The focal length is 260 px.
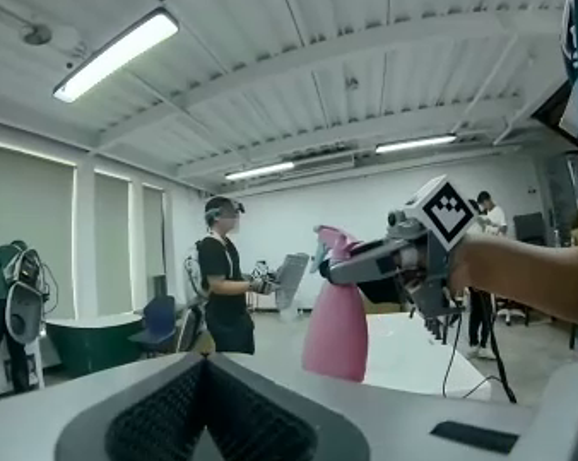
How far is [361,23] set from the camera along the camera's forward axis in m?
1.867

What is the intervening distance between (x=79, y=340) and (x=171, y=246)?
263.6 cm

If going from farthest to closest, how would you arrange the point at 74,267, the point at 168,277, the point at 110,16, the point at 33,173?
the point at 168,277, the point at 74,267, the point at 33,173, the point at 110,16

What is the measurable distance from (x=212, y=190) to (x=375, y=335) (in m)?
3.983

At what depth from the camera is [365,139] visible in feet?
14.364

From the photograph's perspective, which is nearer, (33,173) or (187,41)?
(187,41)

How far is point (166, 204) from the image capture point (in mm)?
4385

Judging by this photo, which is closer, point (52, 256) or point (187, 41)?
point (187, 41)

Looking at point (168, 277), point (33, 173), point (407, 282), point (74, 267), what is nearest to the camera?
point (407, 282)

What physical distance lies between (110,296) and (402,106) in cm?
503.2

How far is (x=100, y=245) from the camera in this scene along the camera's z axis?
300.3 cm

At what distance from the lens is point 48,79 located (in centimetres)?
147.0

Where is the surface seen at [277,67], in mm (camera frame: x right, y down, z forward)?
(-34, -1454, 2099)

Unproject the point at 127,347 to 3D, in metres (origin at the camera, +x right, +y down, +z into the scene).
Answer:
(-1.811, 1.424, 2.462)

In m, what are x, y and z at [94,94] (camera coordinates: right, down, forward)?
(-1.898, -1.435, 1.934)

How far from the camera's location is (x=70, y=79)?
1256 mm

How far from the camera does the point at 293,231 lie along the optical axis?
16.668 ft

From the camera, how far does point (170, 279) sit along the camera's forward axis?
4403mm

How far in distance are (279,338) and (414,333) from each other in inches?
93.34

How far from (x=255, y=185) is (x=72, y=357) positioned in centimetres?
412.3

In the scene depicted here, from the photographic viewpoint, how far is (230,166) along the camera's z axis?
13.730 ft

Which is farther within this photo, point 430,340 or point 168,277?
point 168,277

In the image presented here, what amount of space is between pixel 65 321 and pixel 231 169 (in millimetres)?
3559
